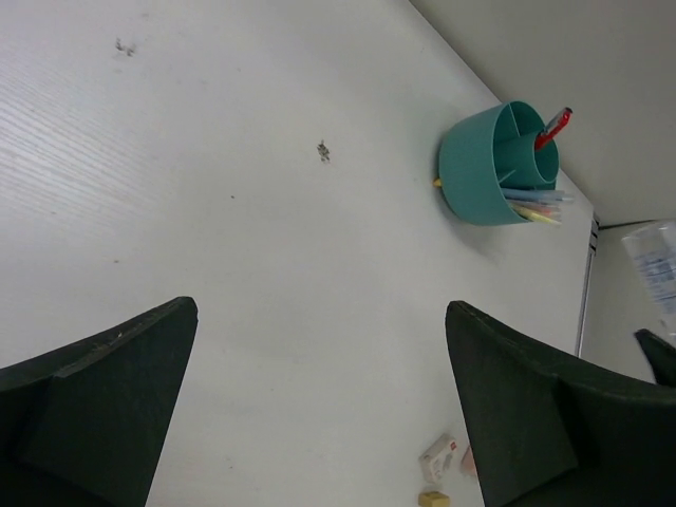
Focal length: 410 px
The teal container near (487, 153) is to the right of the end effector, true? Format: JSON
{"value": true}

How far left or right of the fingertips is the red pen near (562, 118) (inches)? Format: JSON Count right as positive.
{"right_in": 9.6}

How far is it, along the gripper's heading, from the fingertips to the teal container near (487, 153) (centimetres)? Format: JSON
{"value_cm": 30.2}

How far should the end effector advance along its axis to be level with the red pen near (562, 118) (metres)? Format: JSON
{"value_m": 0.306}

